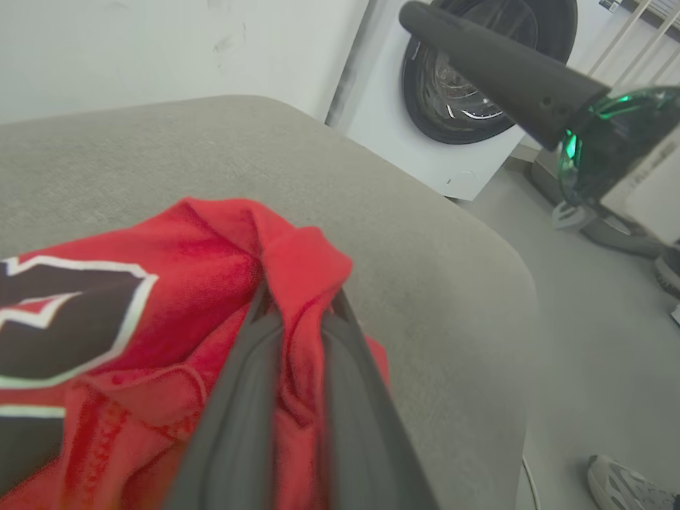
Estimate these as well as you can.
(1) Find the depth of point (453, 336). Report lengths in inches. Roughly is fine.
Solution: 12 inches
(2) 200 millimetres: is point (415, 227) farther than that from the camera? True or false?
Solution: true
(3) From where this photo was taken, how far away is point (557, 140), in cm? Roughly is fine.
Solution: 13 centimetres
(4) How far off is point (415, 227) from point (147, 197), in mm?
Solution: 272 millimetres
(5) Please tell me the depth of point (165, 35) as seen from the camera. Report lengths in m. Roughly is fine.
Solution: 0.49 metres
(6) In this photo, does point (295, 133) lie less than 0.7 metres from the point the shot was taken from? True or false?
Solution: true
